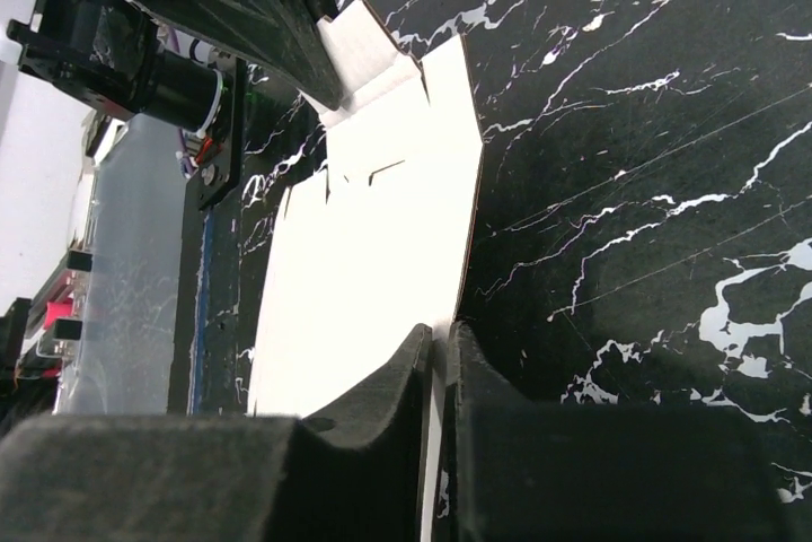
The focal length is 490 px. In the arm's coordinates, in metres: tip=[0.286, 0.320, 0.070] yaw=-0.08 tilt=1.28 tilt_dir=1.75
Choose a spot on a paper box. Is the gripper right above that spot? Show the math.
Paper box: pixel (369, 248)
Where the gripper would land: (534, 353)
Error right in the picture ≈ -0.052 m
Error up in the picture ≈ 0.043 m
Picture right, in the arm's axes = (cos(yaw), sin(yaw)) = (cos(-0.08), sin(-0.08)) = (0.997, -0.080)
Picture up, in the arm's axes = (-sin(yaw), cos(yaw)) = (0.080, 0.997)
Move = error right × picture right + error up × picture up = -0.052 × (0.997, -0.080) + 0.043 × (0.080, 0.997) = (-0.048, 0.047) m
Target = tip + move = (0.286, 0.320) + (-0.048, 0.047) = (0.238, 0.367) m
Length of the move = √((-0.048)² + 0.047²) = 0.067 m
Lined up (within 0.02 m)? 0.067 ≥ 0.02, so no
